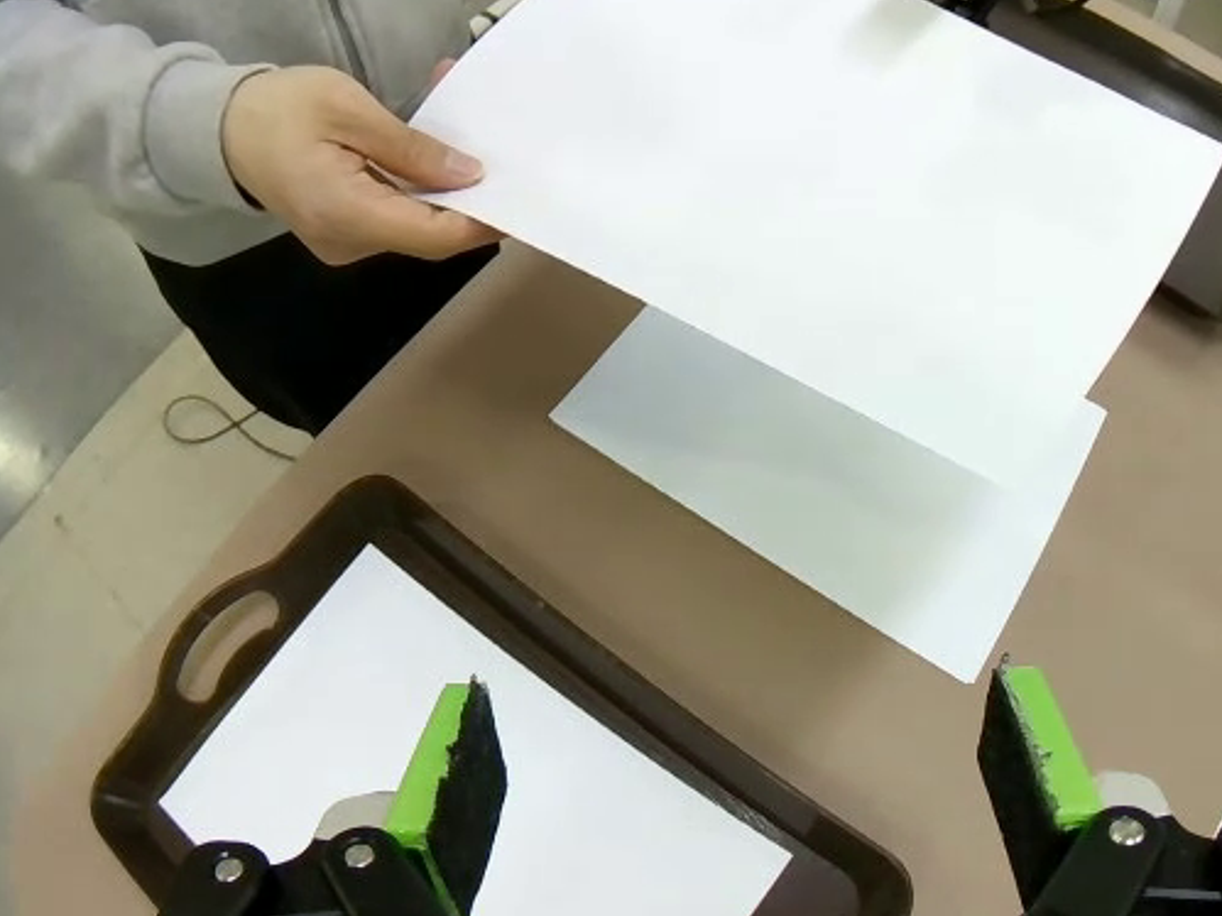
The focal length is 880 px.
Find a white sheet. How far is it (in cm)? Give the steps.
Position in the image: (870, 518)
Opposite edges: (626, 332), (1042, 550)
Apparent span = sqrt((1042 - 626)^2 + (550 - 332)^2) = 470 px
Real span ≈ 30.1 cm
Depth = focal length * real span / apparent span = 880 * 30.1 / 470 = 56.4 cm
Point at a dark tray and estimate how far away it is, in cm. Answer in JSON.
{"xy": [836, 909], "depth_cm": 42.4}
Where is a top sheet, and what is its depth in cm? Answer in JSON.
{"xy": [924, 219], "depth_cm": 35.9}
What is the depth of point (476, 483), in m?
0.521
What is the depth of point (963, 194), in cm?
36.6
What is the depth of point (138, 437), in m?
1.535
